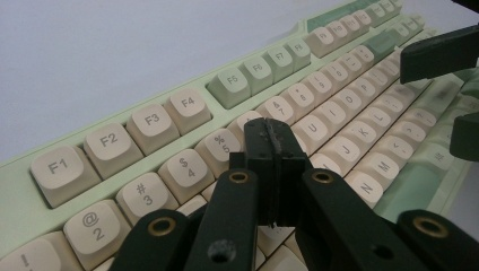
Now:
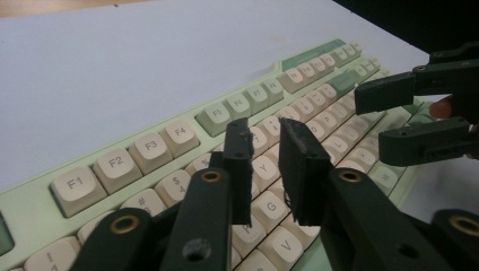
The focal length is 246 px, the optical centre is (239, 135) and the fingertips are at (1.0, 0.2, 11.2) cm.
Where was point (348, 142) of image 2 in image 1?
[391, 115]
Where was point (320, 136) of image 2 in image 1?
[356, 107]
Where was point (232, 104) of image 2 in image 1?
[250, 69]
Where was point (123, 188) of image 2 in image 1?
[120, 171]
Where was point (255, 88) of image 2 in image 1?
[278, 51]
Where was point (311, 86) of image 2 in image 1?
[343, 48]
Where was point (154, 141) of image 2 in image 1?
[156, 114]
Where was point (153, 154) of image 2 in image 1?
[154, 130]
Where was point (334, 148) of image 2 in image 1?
[375, 121]
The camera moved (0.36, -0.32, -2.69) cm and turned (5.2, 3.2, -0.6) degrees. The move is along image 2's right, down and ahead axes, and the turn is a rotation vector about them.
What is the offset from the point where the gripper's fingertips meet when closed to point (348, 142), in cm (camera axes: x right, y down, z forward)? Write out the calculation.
Match in image 1: (391, 115)
Lens distortion: small
With the camera's turn undone = (391, 115) rotated by (-5.2, -3.2, 0.6) degrees = (372, 139)
Disparity in x = 372 - 348 = 24 px
Pixels from centre = 372 - 239 = 133 px
Depth = (focal length * move right - pixels from centre * move ahead) / disparity = (246 * 0.36 - 133 * (-2.69)) / 24 = (88.56 - (-357.77)) / 24 = 446.33 / 24 = 18.6 cm
Right of the camera = (x - centre x) * depth / focal length = (348 - 239) * 18.6 / 246 = 8.2 cm
Down from the camera = (y - centre y) * depth / focal length = (142 - 135) * 18.6 / 246 = 0.5 cm
Offset = (right, down, depth) - fingertips = (8.2, 0.5, 18.6) - (1.0, 0.2, 11.2) = (7.2, 0.3, 7.4) cm
If I closed now, would that point be between the fingertips? no
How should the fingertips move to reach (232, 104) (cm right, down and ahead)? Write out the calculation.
Match in image 1: (250, 69)
Lens distortion: small
With the camera's turn undone = (250, 69) rotated by (-5.2, -3.2, 0.6) degrees = (237, 93)
Disparity in y = 93 - 104 = -11 px
Pixels from centre = 93 - 135 = -42 px
Depth = (focal length * move down - pixels from centre * move ahead) / disparity = (246 * (-0.32) - (-42) * (-2.69)) / (-11) = (-78.72 - 112.98) / (-11) = -191.7 / (-11) = 17.4 cm
Right of the camera = (x - centre x) * depth / focal length = (232 - 239) * 17.4 / 246 = -0.5 cm
Down from the camera = (y - centre y) * depth / focal length = (104 - 135) * 17.4 / 246 = -2.2 cm
Offset = (right, down, depth) - fingertips = (-0.5, -2.2, 17.4) - (1.0, 0.2, 11.2) = (-1.5, -2.4, 6.2) cm
If I closed now, would that point be between the fingertips? no
